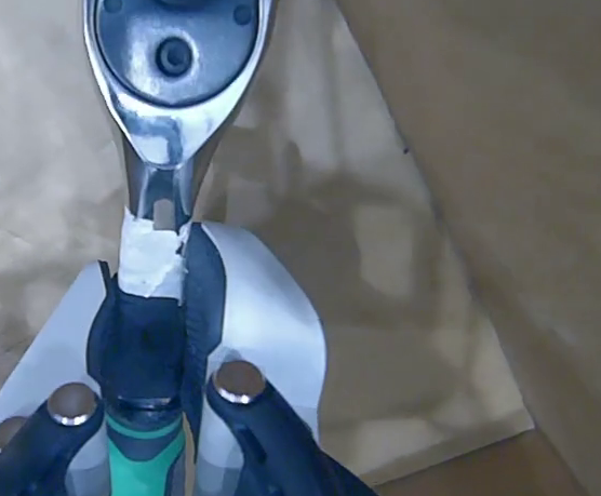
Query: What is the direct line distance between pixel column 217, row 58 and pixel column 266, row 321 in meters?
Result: I get 0.049 m.
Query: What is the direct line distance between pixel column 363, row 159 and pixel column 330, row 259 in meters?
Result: I get 0.034 m.
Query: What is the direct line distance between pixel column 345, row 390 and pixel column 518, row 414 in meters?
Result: I get 0.068 m.
